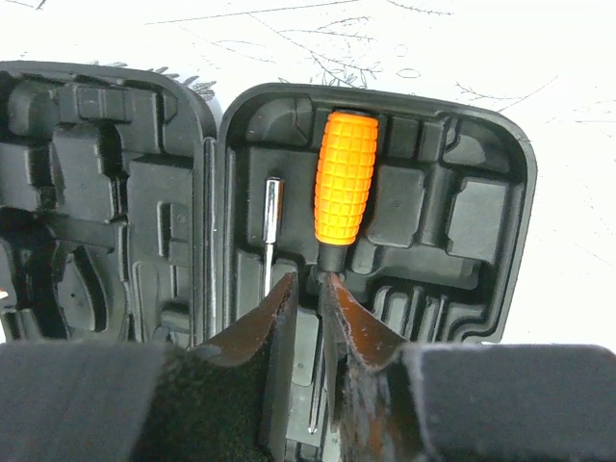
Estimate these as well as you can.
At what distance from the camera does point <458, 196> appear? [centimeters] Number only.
17.1

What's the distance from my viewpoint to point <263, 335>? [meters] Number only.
0.085

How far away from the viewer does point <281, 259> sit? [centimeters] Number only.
20.4

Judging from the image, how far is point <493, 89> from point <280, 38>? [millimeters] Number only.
108

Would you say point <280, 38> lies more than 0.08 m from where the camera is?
yes

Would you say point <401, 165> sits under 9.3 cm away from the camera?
no

